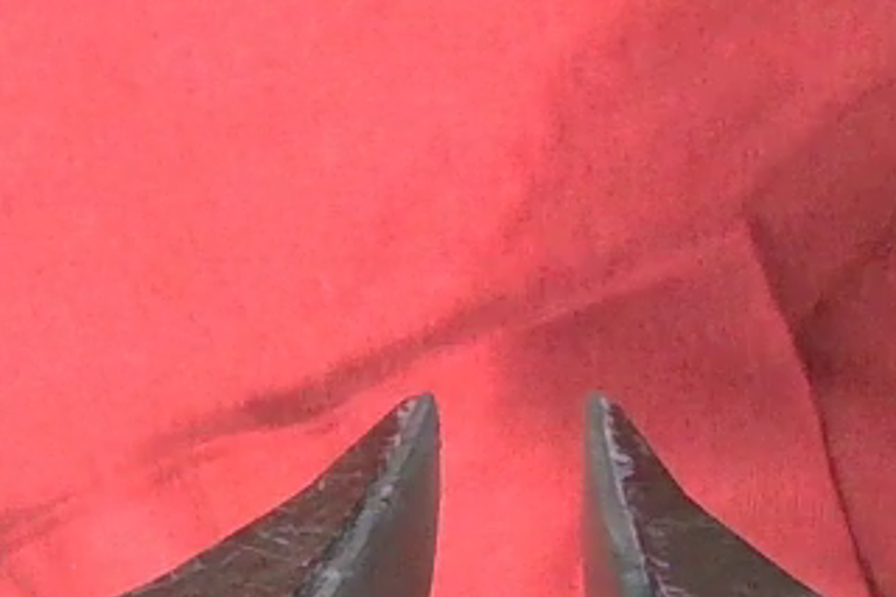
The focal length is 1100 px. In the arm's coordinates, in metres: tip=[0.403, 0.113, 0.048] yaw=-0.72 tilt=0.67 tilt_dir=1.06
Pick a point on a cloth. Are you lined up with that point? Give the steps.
Cloth: at (183, 49)
Where the gripper would land, going straight down: (550, 359)
Gap right in the picture ≈ -0.060 m
Gap up in the picture ≈ 0.050 m
Picture right, in the arm's axes = (cos(yaw), sin(yaw)) = (cos(-0.72), sin(-0.72)) = (0.752, -0.659)
Picture up, in the arm's axes = (-sin(yaw), cos(yaw)) = (0.659, 0.752)
Move = gap right · picture right + gap up · picture up = -0.060 · (0.752, -0.659) + 0.050 · (0.659, 0.752) = (-0.012, 0.077) m
Goal = tip + move = (0.403, 0.113) + (-0.012, 0.077) = (0.391, 0.190) m
Length of the move = √((-0.012)² + 0.077²) = 0.078 m
Lined up (within 0.02 m)? 0.078 ≥ 0.02, so no
